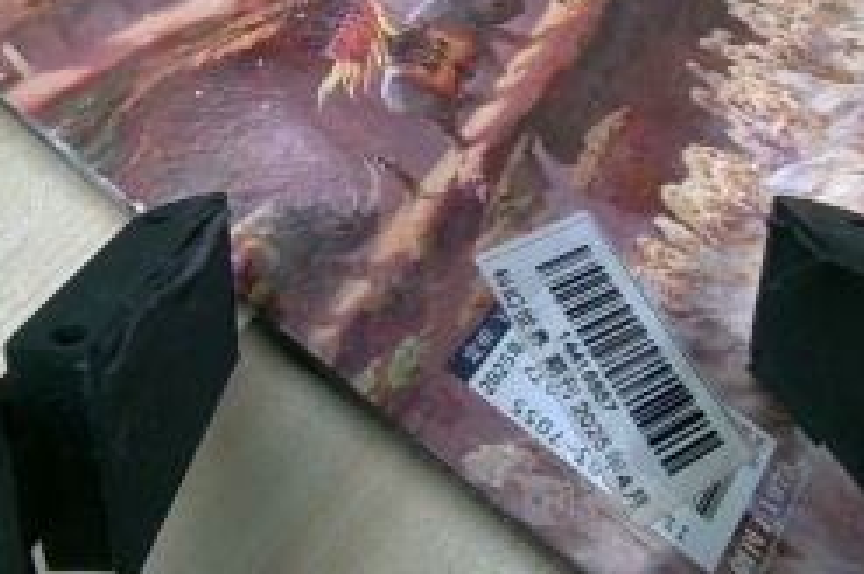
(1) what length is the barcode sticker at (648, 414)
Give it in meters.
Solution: 0.040 metres
